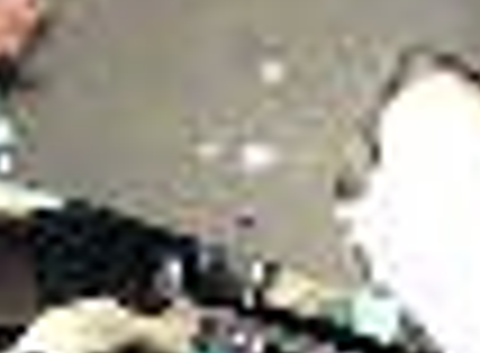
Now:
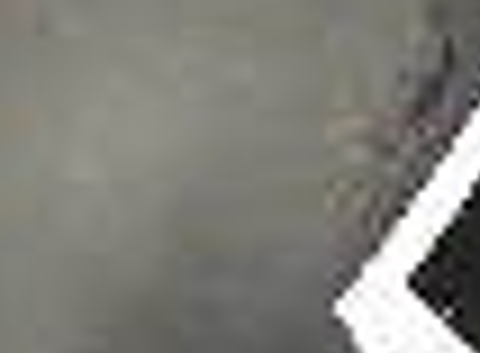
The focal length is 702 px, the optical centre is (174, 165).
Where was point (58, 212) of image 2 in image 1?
[410, 30]
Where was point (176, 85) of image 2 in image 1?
out of view
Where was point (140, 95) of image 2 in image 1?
out of view
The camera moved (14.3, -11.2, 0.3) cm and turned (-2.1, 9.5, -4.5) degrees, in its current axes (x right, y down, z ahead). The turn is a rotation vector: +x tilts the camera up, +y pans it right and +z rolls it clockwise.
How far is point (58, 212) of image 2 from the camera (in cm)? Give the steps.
In image 1: (410, 30)
Lens distortion: too large to triangulate
Depth by eye ≈ 40.3 cm
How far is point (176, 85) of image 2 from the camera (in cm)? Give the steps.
In image 1: out of view, so can't triangulate
Depth by eye ≈ 36.3 cm
